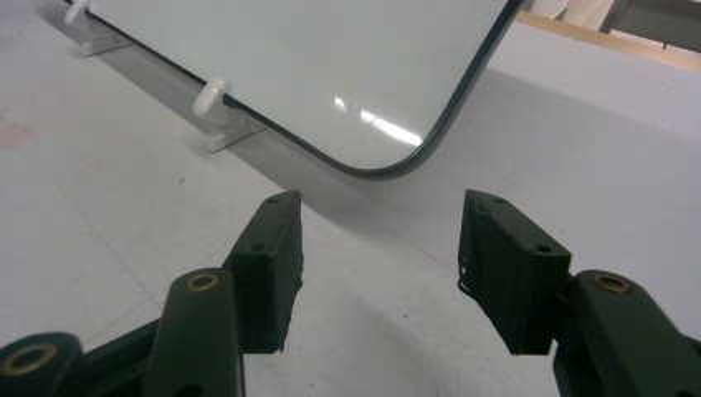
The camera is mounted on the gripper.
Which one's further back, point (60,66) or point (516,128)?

point (60,66)

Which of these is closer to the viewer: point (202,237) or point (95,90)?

point (202,237)

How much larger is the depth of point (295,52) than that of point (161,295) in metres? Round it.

0.03

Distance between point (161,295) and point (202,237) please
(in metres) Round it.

0.03

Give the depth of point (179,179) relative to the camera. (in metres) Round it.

0.19

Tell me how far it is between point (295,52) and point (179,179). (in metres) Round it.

0.09

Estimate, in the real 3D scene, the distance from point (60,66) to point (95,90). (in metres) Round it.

0.05

